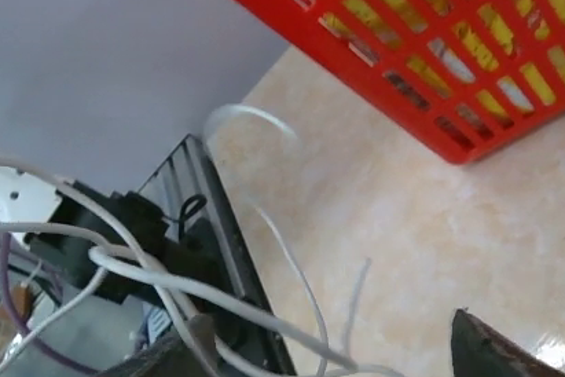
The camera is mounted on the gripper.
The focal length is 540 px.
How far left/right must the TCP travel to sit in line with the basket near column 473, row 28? 0.07 meters right
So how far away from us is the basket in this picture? 0.28 meters
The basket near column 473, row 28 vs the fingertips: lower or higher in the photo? higher
